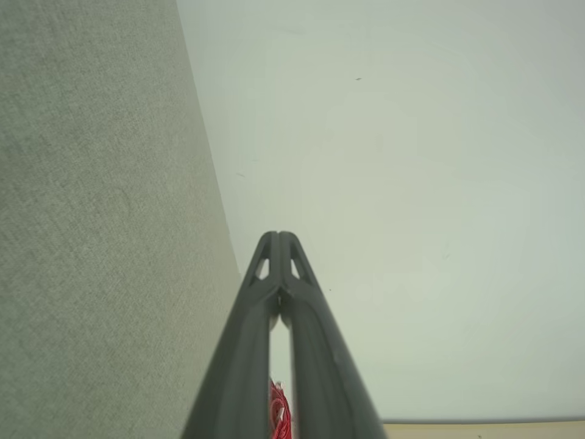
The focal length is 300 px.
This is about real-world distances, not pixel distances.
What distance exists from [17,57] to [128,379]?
201mm

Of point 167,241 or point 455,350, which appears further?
point 455,350

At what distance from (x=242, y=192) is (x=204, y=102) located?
0.692 ft

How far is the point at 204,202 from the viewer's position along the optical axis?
0.362 m

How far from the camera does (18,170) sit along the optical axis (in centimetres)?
11.9

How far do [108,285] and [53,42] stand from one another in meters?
0.137

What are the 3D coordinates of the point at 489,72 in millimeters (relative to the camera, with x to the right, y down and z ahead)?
(344, -256, 526)

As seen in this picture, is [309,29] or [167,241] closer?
[167,241]

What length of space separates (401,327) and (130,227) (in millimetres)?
821

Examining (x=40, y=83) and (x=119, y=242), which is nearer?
(x=40, y=83)

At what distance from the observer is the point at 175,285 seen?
26.8 cm

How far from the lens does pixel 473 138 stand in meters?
0.595

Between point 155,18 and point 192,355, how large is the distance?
12.73 inches

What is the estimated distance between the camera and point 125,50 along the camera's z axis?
195 millimetres

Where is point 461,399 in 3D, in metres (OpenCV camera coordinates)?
(0.565, 0.602, 1.039)

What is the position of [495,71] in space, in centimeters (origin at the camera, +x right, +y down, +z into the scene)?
(35.2, -25.8, 52.4)

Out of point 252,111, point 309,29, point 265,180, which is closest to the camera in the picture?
point 309,29

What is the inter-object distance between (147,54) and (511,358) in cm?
121.7

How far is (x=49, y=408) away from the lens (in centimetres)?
13.7

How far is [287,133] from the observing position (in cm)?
58.5

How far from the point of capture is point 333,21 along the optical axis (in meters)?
0.474

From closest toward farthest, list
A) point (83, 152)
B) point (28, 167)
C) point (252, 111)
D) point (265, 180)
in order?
point (28, 167) → point (83, 152) → point (252, 111) → point (265, 180)

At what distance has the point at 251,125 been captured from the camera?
57.4 centimetres
